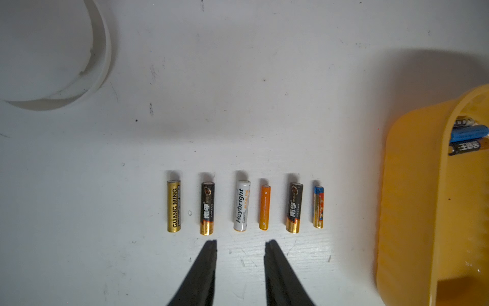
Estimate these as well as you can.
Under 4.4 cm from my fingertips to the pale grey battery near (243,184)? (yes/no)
No

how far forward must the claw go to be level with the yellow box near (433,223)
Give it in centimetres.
About 3.2 cm

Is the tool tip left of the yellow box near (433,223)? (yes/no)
Yes

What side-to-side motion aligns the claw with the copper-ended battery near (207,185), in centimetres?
Left: 3.5 cm

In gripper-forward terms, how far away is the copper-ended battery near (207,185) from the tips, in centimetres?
About 7.7 cm

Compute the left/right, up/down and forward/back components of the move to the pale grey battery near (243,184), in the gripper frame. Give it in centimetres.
Right: 0.1 cm, down: 2.1 cm, forward: 8.1 cm

